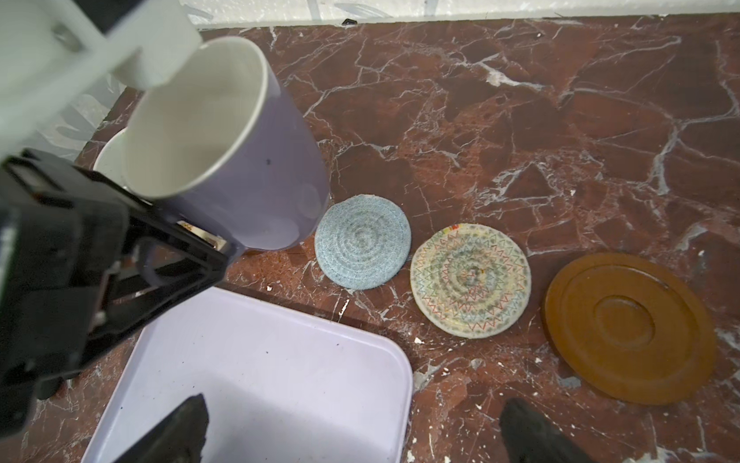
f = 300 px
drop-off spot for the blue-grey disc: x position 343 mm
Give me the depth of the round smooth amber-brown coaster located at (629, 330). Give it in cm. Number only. 25.0
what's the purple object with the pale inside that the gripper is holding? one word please mug
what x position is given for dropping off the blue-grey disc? the x position given is 343 mm.
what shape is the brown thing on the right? it's round, with a smaller circle in the middle.
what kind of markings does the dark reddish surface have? pale, marble-like veins
